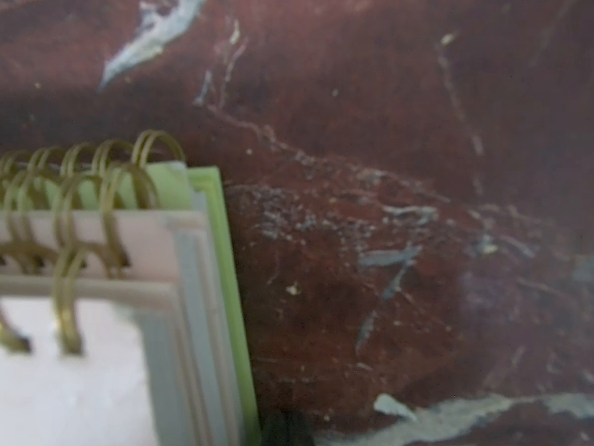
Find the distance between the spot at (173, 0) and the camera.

6.8 cm

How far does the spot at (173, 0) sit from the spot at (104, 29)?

1.7 cm

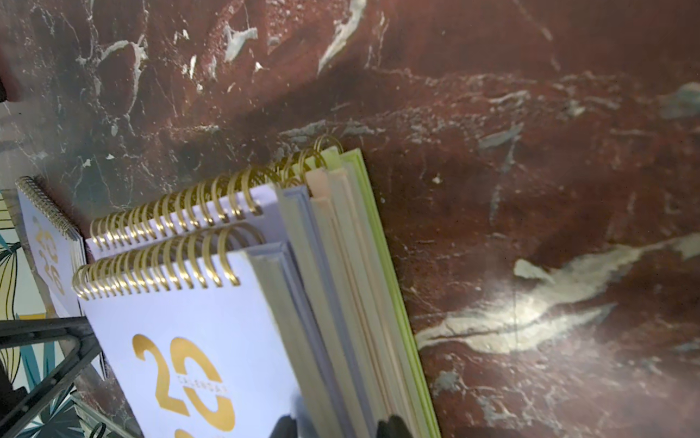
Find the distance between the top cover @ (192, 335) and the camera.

11.8 cm

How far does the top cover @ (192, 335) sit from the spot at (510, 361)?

10.8 cm

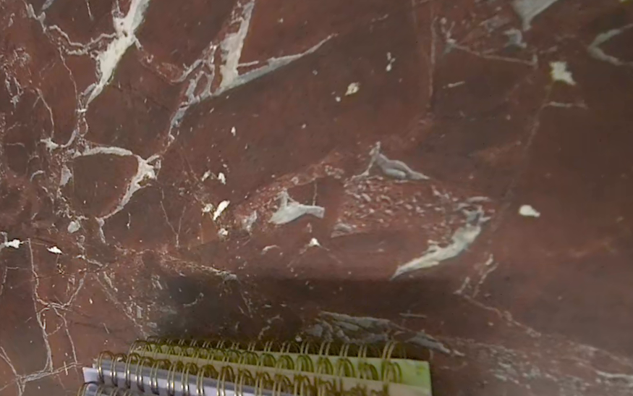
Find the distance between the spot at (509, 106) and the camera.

19.8 cm

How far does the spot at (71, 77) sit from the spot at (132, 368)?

18.3 cm

